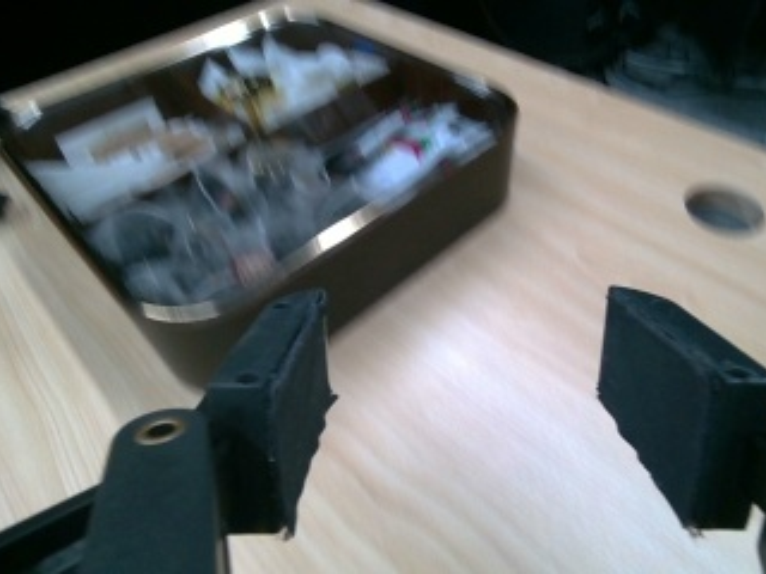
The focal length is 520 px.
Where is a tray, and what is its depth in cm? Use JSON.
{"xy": [274, 168], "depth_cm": 29.9}
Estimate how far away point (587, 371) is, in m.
0.27
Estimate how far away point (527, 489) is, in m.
0.23
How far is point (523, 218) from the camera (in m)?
0.35
